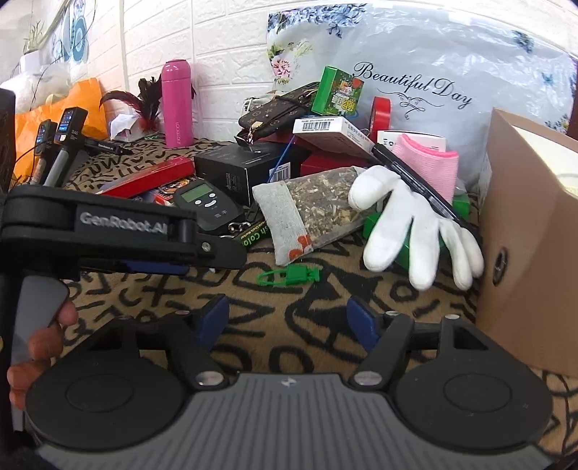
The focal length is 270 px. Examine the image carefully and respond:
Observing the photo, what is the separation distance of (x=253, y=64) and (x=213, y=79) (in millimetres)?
111

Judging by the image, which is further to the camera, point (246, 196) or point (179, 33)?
point (179, 33)

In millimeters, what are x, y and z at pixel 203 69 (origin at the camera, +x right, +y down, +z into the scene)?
(-186, -359, 477)

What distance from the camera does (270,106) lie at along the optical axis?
33.7 cm

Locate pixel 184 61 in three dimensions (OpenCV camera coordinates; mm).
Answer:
(-218, -357, 436)

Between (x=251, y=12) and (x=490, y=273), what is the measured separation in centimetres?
52.6

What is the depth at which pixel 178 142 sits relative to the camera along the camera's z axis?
1.709 feet

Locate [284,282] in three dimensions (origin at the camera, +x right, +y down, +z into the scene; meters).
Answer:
(-0.004, 0.034, 0.200)

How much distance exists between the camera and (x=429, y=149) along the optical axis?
229 millimetres

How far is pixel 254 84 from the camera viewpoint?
17.60 inches

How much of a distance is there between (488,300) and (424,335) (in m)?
0.104

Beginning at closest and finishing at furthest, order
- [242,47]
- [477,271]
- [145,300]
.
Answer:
[477,271], [145,300], [242,47]

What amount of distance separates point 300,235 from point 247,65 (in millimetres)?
396

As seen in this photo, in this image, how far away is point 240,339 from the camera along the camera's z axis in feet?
0.526

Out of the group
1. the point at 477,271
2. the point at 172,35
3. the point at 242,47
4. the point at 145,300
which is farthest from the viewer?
the point at 172,35

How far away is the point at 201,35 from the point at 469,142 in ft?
1.791

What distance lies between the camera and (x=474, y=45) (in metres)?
0.217

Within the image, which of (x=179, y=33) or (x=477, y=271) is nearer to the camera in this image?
(x=477, y=271)

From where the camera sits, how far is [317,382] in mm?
56

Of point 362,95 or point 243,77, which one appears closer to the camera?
point 362,95

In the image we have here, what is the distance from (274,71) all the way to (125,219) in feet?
1.388

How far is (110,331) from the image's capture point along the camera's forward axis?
0.072 m

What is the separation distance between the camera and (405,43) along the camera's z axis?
27.0 cm
